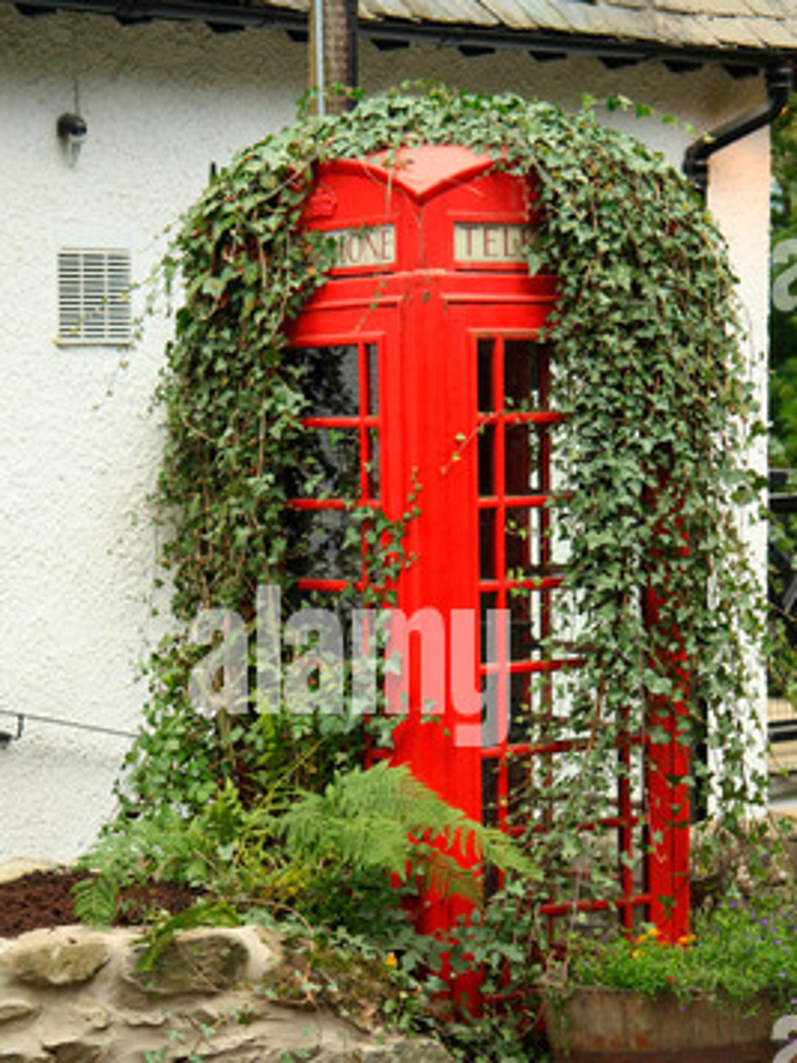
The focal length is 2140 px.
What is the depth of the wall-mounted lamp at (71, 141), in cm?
856.2
